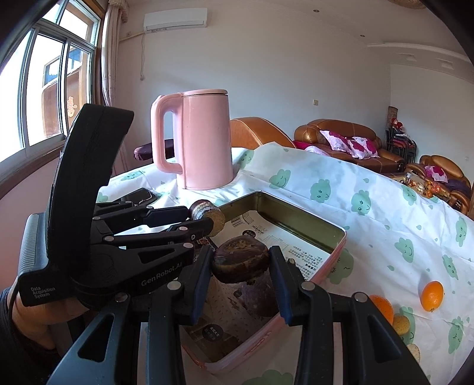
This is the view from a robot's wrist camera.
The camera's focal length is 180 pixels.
If the camera fired its flash, would the pink kettle catch less of that light than the dark brown fruit at (240, 259)?

Yes.

Starting a slow upward pan at the bottom of the picture, which would a viewer see before the other: the dark brown fruit at (240, 259) or the pink kettle?

The dark brown fruit.

Rotate this image 180 degrees: would the dark brown fruit at (240, 259) then appear higher than the pink kettle?

Yes.

